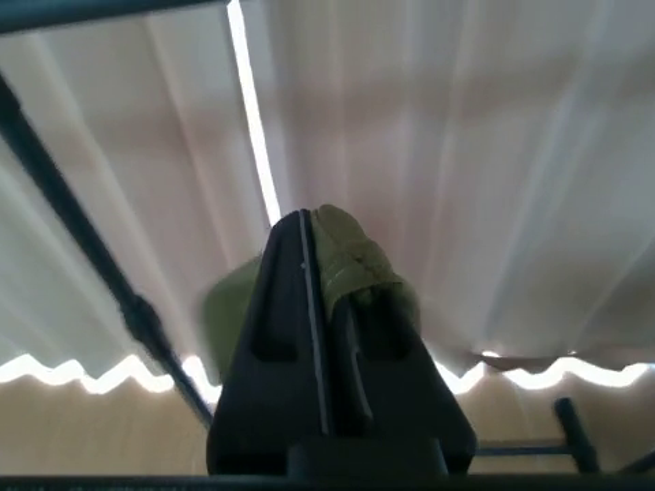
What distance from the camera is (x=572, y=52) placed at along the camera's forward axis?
53.3 centimetres

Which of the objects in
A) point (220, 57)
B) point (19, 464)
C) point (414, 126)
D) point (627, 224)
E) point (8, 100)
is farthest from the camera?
point (19, 464)

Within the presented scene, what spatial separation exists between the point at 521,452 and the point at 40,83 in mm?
1165

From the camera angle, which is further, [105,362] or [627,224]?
[105,362]

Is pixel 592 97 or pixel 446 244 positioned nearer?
pixel 592 97

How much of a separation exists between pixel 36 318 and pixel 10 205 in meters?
0.385

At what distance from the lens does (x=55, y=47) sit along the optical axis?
0.487 meters

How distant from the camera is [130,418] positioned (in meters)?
1.106

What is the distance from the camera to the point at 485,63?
0.548 metres

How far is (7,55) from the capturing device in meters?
0.511

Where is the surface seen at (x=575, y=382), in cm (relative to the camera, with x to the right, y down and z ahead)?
(59.1, 33.1, 112.3)

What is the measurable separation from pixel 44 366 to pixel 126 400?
27.4 centimetres

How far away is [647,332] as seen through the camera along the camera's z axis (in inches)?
39.24

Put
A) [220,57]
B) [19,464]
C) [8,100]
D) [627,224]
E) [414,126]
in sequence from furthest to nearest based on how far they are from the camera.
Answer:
[19,464] > [627,224] > [414,126] > [220,57] > [8,100]

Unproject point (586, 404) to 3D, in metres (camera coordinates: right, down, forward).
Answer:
(0.598, 0.372, 1.090)

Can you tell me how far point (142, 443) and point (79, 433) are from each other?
7.24 inches

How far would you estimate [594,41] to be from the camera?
0.528 meters

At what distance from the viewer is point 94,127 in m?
0.563

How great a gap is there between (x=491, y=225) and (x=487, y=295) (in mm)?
190

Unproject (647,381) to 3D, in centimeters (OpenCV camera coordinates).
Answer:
(75.2, 32.3, 112.1)

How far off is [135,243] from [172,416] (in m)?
0.583

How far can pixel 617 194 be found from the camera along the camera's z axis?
0.704 m
